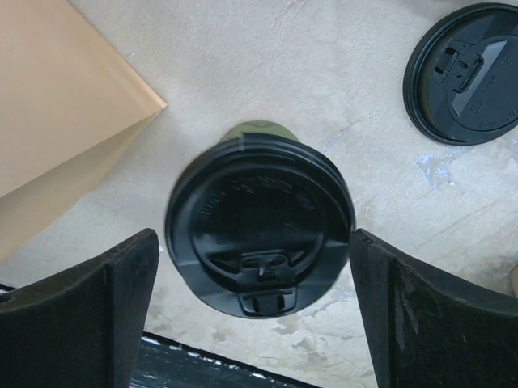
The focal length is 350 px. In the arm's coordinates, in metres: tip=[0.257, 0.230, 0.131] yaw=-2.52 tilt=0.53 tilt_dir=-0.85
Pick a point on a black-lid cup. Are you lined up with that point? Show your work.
Black-lid cup: pixel (260, 212)
Going straight down, the gripper lands at: (253, 235)
Offset right in the picture ≈ 0.003 m
Offset up in the picture ≈ 0.014 m
Picture right, in the arm's axes = (cos(yaw), sin(yaw)) = (cos(-2.52), sin(-2.52)) = (-0.813, -0.582)
Picture up, in the arm's axes = (-sin(yaw), cos(yaw)) = (0.582, -0.813)
Move = offset right × picture right + offset up × picture up = 0.003 × (-0.813, -0.582) + 0.014 × (0.582, -0.813) = (0.006, -0.013) m
Goal = tip + move = (0.257, 0.230) + (0.006, -0.013) = (0.263, 0.217) m
Length of the move = √(0.006² + (-0.013)²) = 0.014 m
Lined up (within 0.02 m)? 0.014 < 0.02, so yes
